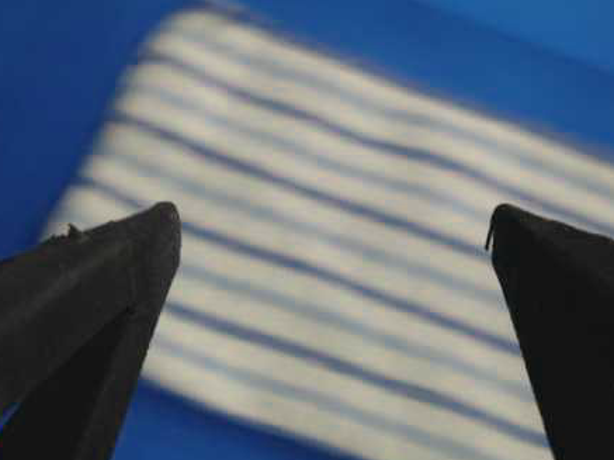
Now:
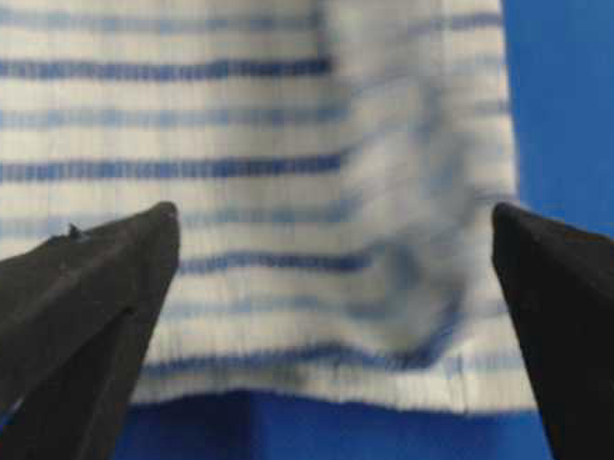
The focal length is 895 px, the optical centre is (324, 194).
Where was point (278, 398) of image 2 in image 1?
out of view
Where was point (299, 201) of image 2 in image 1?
out of view
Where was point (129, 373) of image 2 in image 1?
on the gripper
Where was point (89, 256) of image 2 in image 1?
on the gripper
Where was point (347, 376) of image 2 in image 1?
out of view
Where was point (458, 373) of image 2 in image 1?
out of view
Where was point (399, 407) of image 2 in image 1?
out of view
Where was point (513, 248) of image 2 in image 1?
on the gripper
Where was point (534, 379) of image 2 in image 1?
on the gripper
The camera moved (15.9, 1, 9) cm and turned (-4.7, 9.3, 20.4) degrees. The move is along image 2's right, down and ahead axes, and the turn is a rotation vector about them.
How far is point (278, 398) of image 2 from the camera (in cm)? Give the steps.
In image 1: out of view, so can't triangulate
Estimated depth ≈ 20.1 cm
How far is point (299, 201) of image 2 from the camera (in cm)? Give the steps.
In image 1: out of view, so can't triangulate
Estimated depth ≈ 21.1 cm
